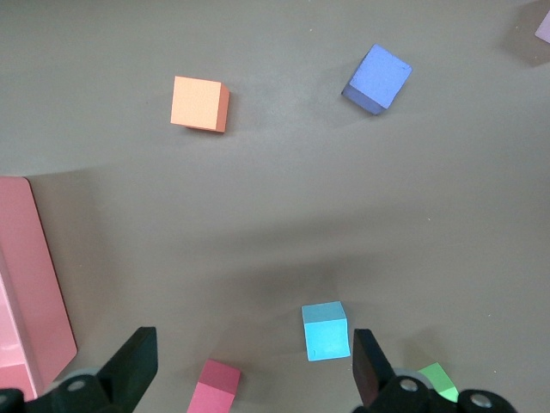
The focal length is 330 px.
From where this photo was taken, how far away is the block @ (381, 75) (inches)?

Close to 16.4 inches.

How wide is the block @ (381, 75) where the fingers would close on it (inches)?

My estimate is 2.3 inches.

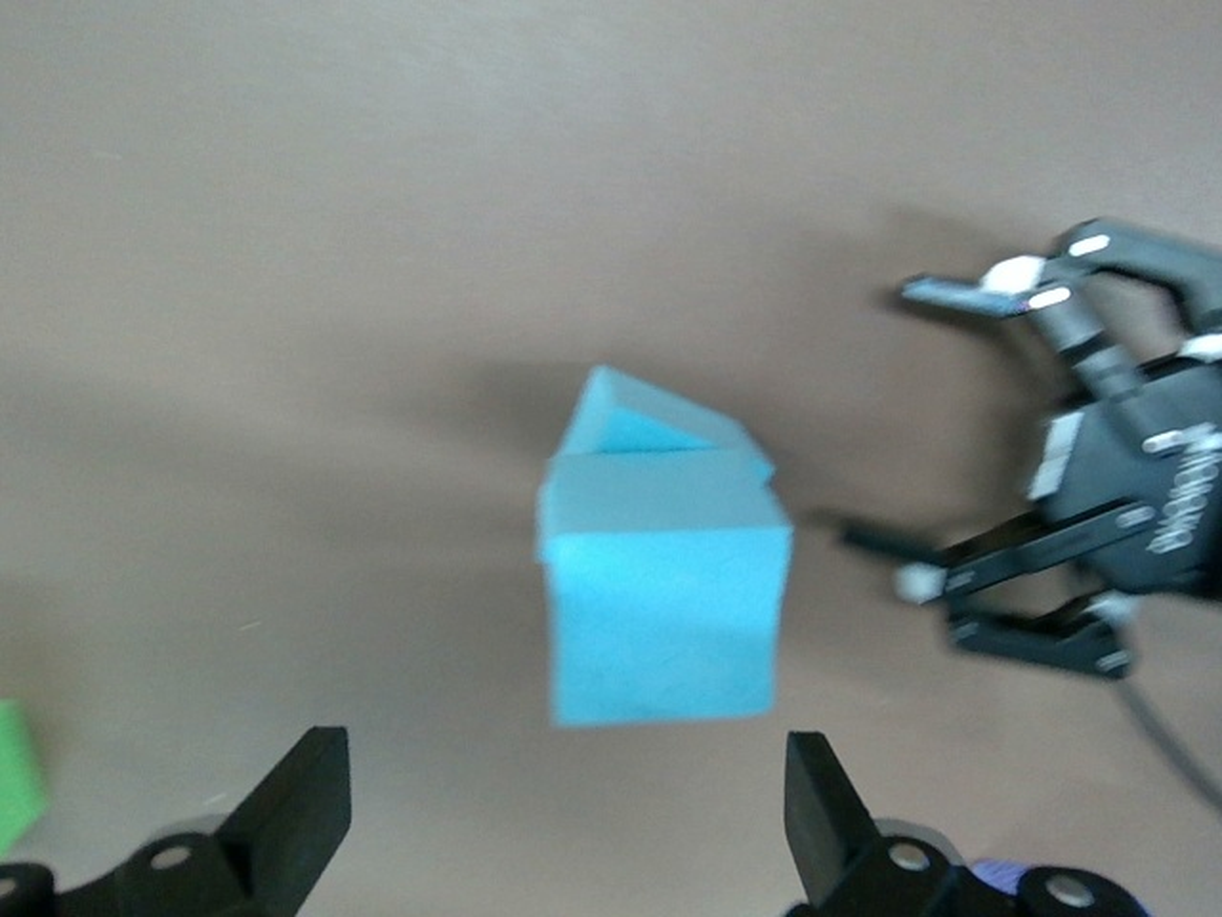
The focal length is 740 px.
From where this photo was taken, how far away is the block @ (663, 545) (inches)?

Close to 7.5 inches.

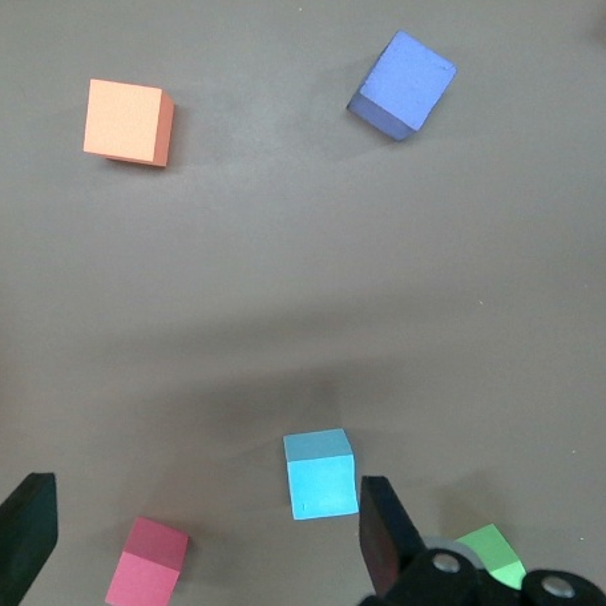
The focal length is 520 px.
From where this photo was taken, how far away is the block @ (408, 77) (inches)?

Close to 16.4 inches.

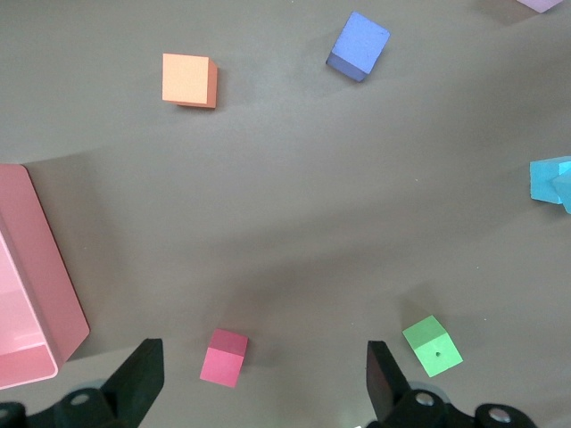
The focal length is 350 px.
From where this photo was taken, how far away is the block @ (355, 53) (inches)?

Close to 17.9 inches.

